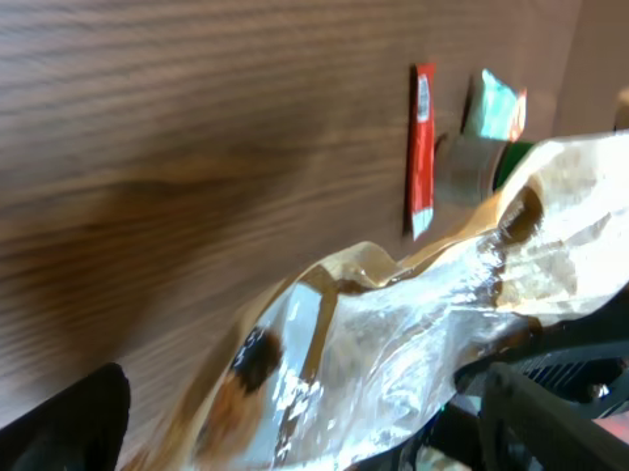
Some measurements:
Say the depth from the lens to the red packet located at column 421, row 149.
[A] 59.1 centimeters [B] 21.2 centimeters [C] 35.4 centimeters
[C] 35.4 centimeters
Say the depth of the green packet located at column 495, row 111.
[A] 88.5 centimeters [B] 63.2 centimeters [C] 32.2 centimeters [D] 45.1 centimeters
[D] 45.1 centimeters
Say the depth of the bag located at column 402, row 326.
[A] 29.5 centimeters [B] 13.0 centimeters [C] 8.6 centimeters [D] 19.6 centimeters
[B] 13.0 centimeters
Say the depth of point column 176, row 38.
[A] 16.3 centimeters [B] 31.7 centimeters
[A] 16.3 centimeters
